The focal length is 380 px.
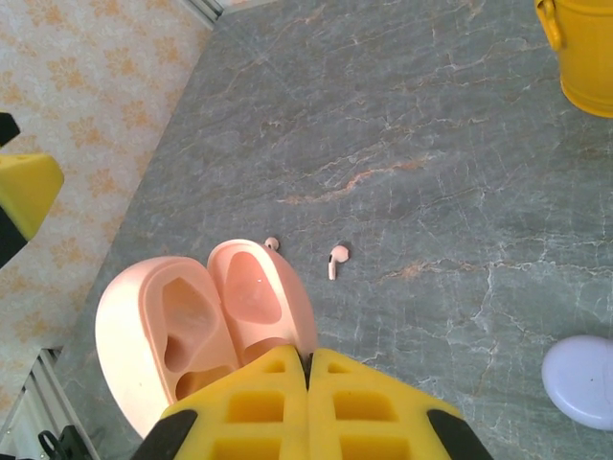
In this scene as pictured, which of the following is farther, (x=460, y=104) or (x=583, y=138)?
(x=460, y=104)

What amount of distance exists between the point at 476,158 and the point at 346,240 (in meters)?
0.13

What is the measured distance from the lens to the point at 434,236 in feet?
1.01

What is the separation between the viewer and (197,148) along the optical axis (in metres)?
0.59

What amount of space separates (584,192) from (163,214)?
530 millimetres

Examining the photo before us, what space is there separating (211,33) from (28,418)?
0.75m

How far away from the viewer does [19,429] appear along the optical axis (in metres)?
0.63

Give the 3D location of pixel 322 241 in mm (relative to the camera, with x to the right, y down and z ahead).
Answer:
(12, 14, 377)

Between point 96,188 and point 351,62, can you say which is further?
point 96,188

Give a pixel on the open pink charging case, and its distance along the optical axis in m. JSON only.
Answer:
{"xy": [192, 327], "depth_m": 0.086}

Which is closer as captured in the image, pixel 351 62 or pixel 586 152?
pixel 586 152

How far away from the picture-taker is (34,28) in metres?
0.58

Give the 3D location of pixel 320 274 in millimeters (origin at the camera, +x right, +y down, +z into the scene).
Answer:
(10, 46, 365)

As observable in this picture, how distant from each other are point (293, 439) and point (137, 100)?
2.555 feet

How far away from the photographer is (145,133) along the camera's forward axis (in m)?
0.73

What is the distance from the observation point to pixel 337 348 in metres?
0.33

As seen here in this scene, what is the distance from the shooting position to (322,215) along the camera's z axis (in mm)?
389

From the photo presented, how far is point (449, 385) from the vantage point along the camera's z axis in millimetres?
265
